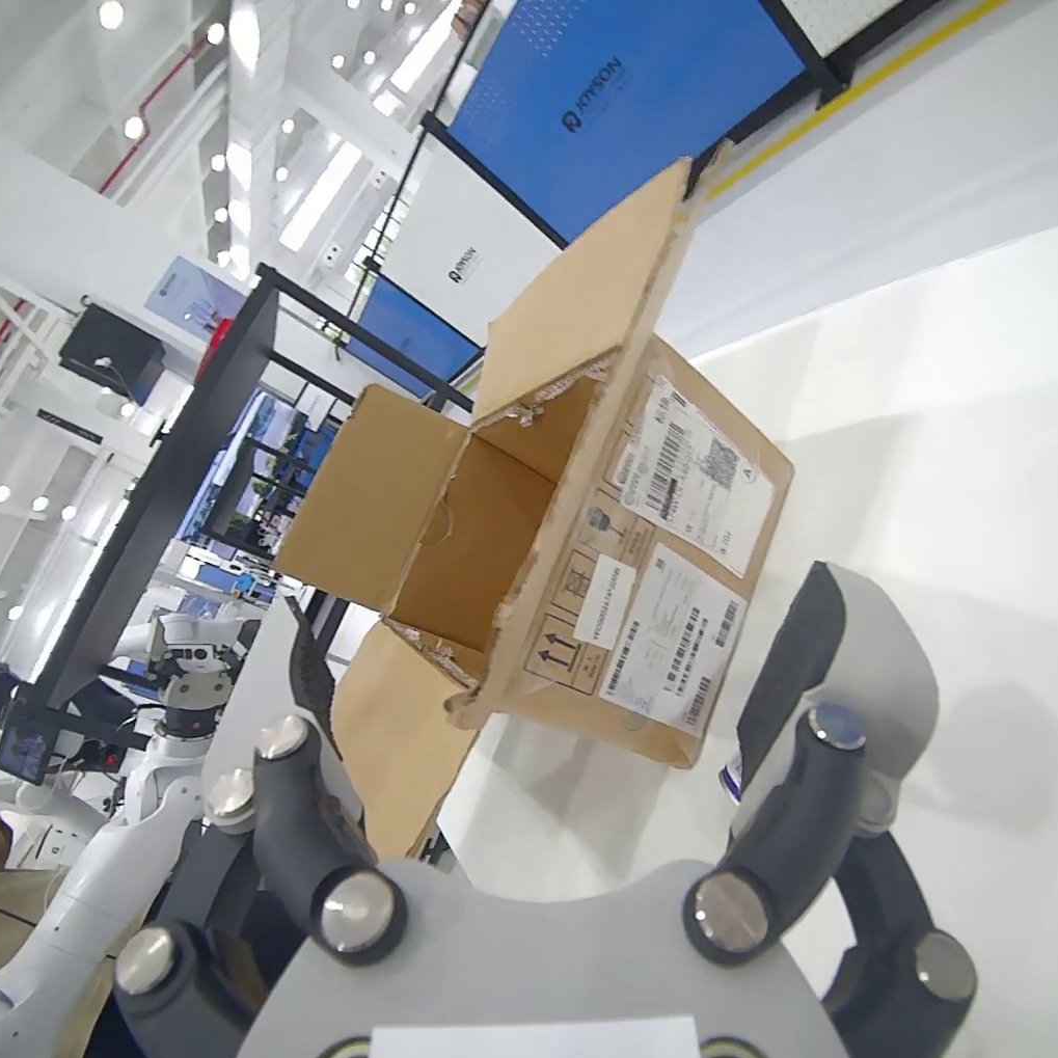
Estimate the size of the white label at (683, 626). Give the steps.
Physical span ≈ 9.7 cm
Opposite edges: (648, 717), (704, 574)
Apparent span = sqrt((704 - 648)^2 + (717 - 574)^2) = 154 px
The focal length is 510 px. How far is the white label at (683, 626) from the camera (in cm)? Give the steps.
Depth = focal length * physical span / apparent span = 510 * 9.7 / 154 = 32.1 cm
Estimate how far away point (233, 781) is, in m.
0.076
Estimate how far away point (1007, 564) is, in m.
0.242
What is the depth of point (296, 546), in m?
0.489
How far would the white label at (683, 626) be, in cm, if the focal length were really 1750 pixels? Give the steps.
Depth = focal length * physical span / apparent span = 1750 * 9.7 / 154 = 110.2 cm
